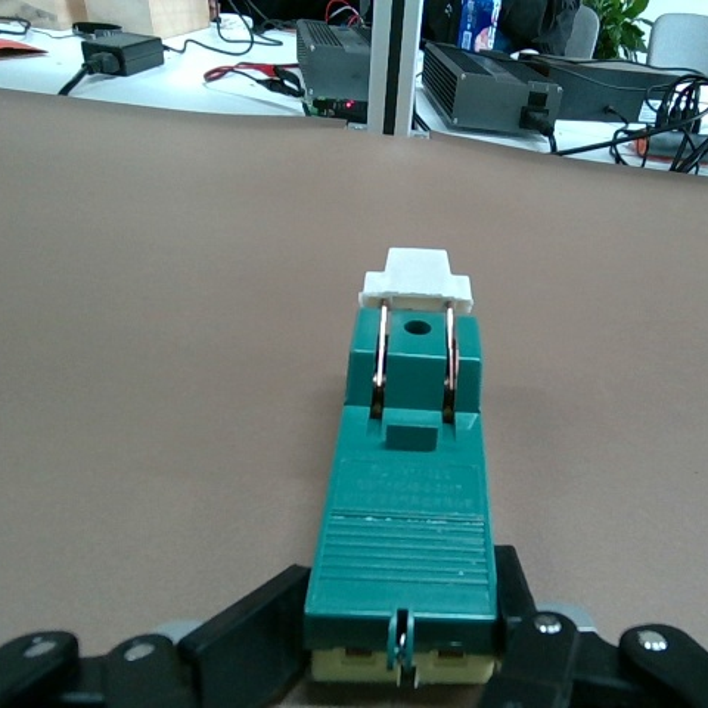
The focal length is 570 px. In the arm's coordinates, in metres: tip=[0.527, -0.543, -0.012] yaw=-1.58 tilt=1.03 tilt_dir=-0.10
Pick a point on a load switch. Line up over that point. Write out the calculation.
Load switch: pixel (404, 502)
Going straight down, the gripper lands at: (400, 576)
Error right in the picture ≈ -0.003 m
Error up in the picture ≈ 0.000 m
Picture right, in the arm's axes = (cos(yaw), sin(yaw)) = (cos(-1.58), sin(-1.58)) = (-0.009, -1.000)
Picture up, in the arm's axes = (-sin(yaw), cos(yaw)) = (1.000, -0.009)
Move = error right × picture right + error up × picture up = -0.003 × (-0.009, -1.000) + 0.000 × (1.000, -0.009) = (0.000, 0.003) m
Target = tip + move = (0.527, -0.543) + (0.000, 0.003) = (0.527, -0.540) m
Distance to move = √(0.000² + 0.003²) = 0.003 m
Lined up before moving (within 0.02 m)? 0.003 < 0.02, so yes
